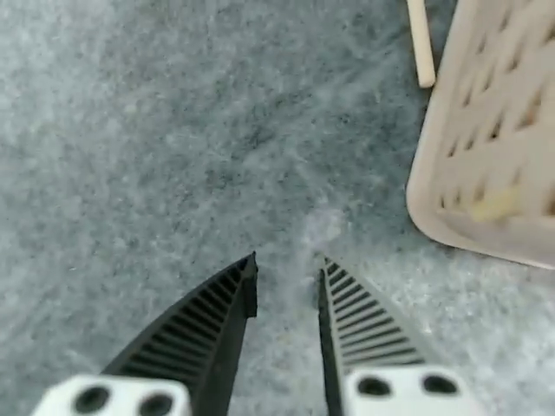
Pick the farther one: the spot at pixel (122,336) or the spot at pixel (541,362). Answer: the spot at pixel (122,336)
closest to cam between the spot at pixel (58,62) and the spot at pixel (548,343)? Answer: the spot at pixel (548,343)
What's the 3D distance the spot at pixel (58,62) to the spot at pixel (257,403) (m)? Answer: 0.165 meters
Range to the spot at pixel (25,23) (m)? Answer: 0.170 meters
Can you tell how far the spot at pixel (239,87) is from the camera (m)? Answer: 0.157 meters
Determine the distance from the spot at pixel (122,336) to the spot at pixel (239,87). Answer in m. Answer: 0.114 meters
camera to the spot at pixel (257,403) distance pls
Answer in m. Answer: 0.158 meters
